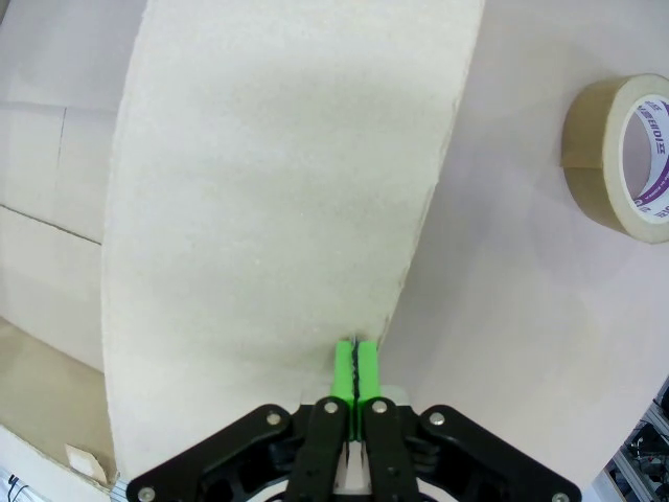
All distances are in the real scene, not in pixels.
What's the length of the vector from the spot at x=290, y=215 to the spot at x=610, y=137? Measured in 3D, the distance from the spot at x=290, y=215 to the spot at x=610, y=137 is 0.186 m.
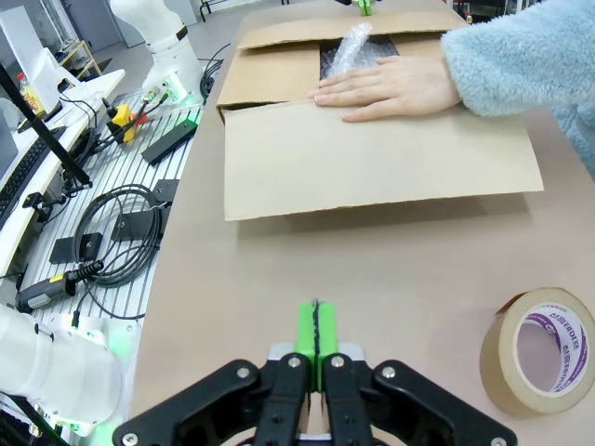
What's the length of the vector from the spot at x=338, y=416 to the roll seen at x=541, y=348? Measured in 3D, the distance from the spot at x=338, y=416 to the roll seen at x=541, y=348 is 0.287 m.
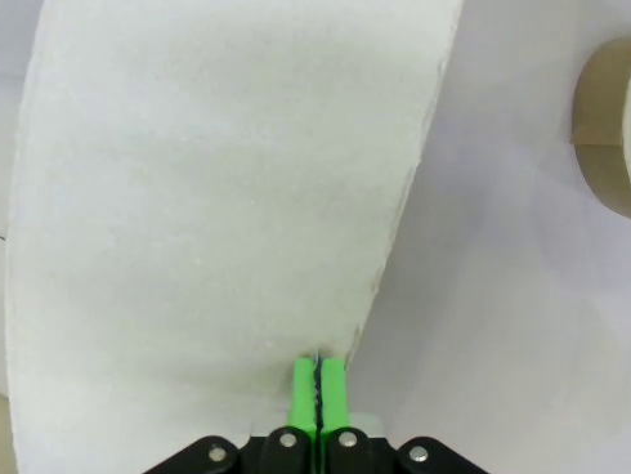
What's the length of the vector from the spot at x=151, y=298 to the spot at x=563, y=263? Measured in 3D, the distance from the spot at x=151, y=298 to the spot at x=563, y=263 is 0.226 m.
